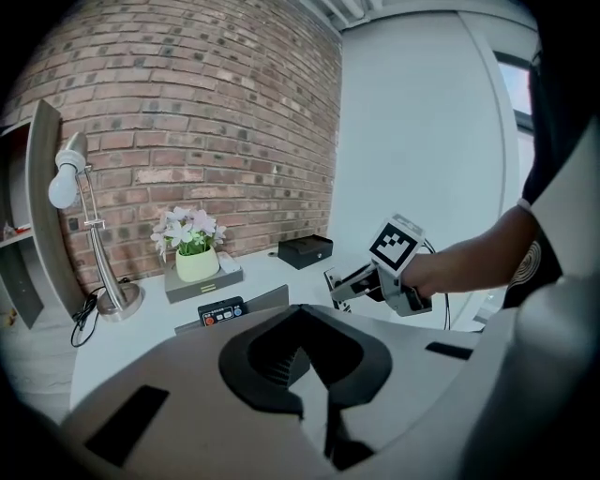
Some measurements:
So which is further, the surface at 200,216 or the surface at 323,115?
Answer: surface at 323,115
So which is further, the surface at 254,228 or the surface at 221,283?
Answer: surface at 254,228
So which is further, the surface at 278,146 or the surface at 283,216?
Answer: surface at 283,216
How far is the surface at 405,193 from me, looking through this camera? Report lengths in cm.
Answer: 69.5
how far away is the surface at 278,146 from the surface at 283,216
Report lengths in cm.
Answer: 34.9
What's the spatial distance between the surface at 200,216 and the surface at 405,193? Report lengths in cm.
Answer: 97.6
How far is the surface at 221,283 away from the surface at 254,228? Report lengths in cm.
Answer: 31.3
